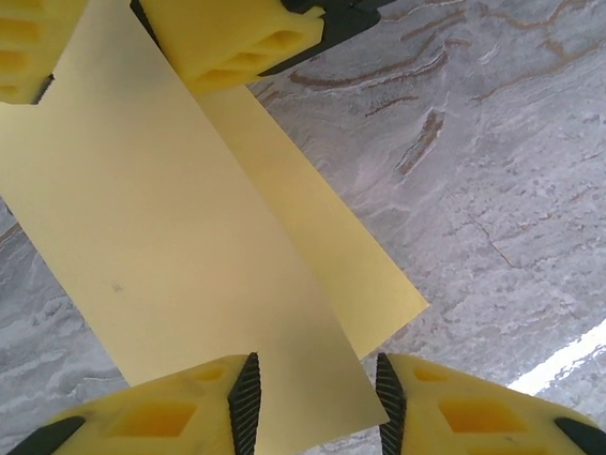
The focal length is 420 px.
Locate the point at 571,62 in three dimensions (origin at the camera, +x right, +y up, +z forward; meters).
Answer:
(0.087, 0.054, 0.132)

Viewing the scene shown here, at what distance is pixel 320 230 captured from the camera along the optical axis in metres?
0.141

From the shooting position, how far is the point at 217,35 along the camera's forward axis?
0.090 metres

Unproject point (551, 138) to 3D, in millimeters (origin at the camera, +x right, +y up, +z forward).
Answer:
(80, 29, 132)

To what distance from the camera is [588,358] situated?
128 millimetres

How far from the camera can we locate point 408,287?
136 mm

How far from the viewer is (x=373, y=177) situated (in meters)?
0.139

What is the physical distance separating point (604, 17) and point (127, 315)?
0.624 ft

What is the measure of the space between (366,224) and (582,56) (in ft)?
0.291

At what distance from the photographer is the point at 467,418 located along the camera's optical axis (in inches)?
2.76

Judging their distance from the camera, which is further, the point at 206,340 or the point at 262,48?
the point at 206,340

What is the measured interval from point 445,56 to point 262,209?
0.262 ft

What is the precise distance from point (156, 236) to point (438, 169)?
0.323ft

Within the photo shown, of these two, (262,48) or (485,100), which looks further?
(485,100)

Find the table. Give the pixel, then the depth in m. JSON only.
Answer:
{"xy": [520, 176], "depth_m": 0.133}

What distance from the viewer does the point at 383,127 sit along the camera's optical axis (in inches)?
5.50

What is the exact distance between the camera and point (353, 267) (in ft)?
0.456
